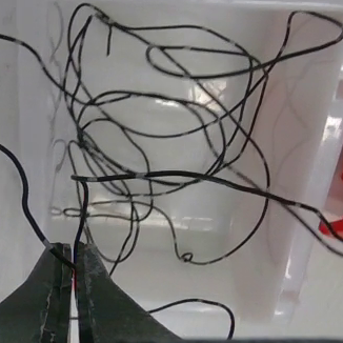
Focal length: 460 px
From this vantage point, how far off is point (x=217, y=19), in mm?
It's roughly 234mm from the lens.
What is the depth value of point (x=239, y=141), in mm?
The depth is 257mm.
Tell me the distance between the camera and point (x=159, y=276). Answer in mm.
Looks like 286mm.
